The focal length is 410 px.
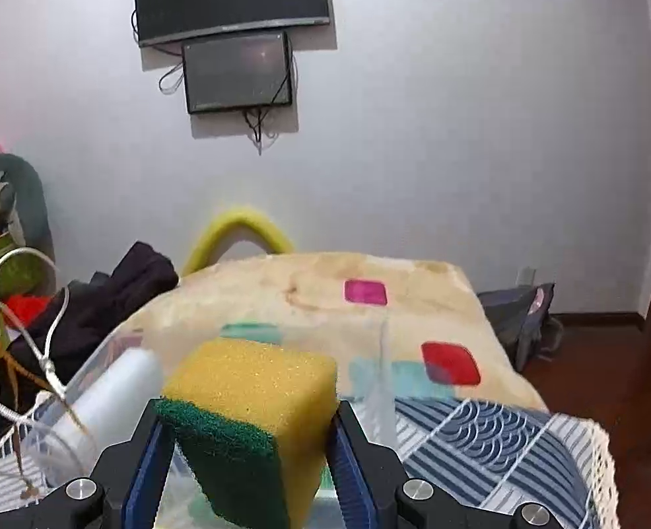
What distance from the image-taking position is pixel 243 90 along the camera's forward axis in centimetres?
138.1

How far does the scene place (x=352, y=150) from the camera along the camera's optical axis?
1542 millimetres

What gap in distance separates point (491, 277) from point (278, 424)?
1827 mm

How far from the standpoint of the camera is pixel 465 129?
4.993ft

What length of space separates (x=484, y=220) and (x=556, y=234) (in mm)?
394

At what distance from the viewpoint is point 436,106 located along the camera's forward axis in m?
1.49

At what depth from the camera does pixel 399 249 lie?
1.69m

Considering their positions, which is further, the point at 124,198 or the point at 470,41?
the point at 124,198

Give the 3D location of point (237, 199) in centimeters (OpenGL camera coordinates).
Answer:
(-34.4, 26.2, -159.1)

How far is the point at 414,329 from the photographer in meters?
0.70

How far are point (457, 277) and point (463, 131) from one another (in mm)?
872

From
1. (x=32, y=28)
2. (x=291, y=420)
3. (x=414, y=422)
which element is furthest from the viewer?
(x=32, y=28)

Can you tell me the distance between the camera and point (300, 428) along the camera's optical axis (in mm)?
90

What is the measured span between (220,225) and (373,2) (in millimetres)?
1099

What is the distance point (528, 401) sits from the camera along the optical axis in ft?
1.76

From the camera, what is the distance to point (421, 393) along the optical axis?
55.2cm

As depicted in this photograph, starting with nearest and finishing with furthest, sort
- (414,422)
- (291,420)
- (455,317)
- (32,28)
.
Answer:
(291,420)
(414,422)
(455,317)
(32,28)

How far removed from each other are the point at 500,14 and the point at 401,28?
45.8 cm

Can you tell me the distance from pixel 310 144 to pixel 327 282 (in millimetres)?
842

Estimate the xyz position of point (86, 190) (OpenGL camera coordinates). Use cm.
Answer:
(-101.5, 35.1, -153.5)

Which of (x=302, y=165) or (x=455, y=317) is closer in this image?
(x=455, y=317)

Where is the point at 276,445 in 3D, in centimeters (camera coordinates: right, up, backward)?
(-1.0, -3.9, -8.2)

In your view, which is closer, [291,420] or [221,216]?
[291,420]
